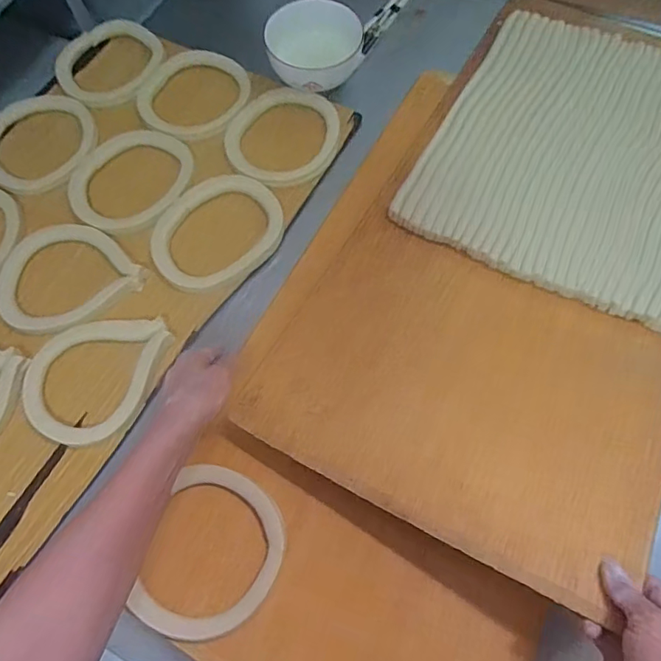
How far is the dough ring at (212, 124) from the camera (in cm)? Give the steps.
Edge pixels: (137, 95), (250, 95)
Actual size ≈ 16.5 cm
Size in the image = 250 - 137 = 113 px
Focal length ≈ 510 px
Depth = focal length × actual size / size in the image = 510 × 16.5 / 113 = 74.5 cm
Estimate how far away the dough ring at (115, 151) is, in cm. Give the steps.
Edge pixels: (171, 136), (85, 224)
Actual size ≈ 16.6 cm
Size in the image = √((171 - 85)² + (224 - 136)²) = 123 px
Depth = focal length × actual size / size in the image = 510 × 16.6 / 123 = 68.8 cm
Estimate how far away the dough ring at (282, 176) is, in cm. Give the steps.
Edge pixels: (224, 135), (339, 135)
Actual size ≈ 15.8 cm
Size in the image = 339 - 224 = 115 px
Depth = focal length × actual size / size in the image = 510 × 15.8 / 115 = 70.1 cm
